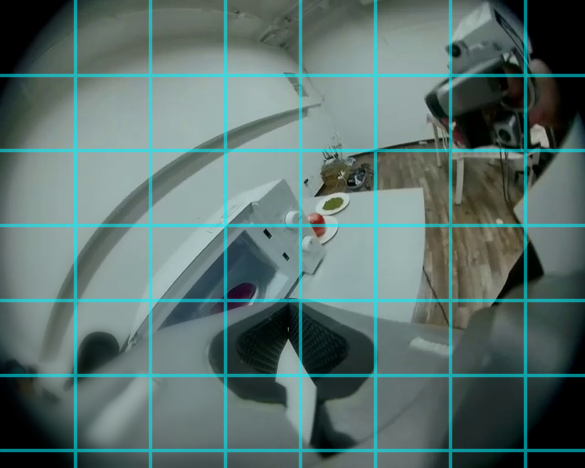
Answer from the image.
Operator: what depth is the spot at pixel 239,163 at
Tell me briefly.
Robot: 54.3 in from the camera.
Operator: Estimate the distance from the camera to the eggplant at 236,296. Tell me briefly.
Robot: Looks like 13.3 in.
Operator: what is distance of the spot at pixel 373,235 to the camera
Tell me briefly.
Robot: Depth: 14.5 in.
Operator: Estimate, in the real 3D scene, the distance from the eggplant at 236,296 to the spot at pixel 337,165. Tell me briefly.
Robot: They're about 106.7 in apart.
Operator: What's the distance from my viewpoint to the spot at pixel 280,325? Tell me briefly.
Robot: It's 3.8 in away.
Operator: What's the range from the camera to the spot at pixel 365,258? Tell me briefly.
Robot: The camera is 13.0 in from the spot at pixel 365,258.
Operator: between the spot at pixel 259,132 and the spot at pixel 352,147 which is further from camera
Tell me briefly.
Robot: The spot at pixel 352,147.
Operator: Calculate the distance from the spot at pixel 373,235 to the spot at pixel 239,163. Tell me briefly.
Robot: The distance is about 58.5 in.
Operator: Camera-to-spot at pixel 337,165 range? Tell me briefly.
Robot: That's 94.4 in.
